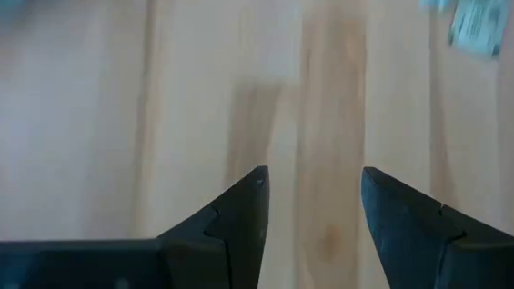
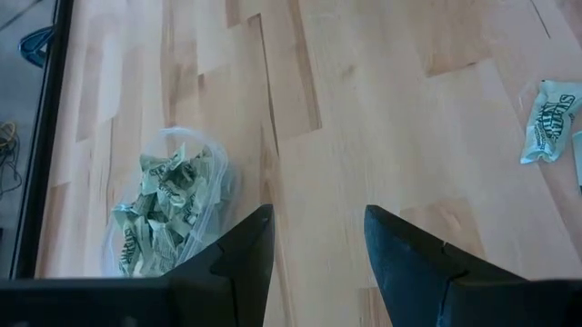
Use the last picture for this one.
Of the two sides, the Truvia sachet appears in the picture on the right.
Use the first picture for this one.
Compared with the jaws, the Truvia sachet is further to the right in the image.
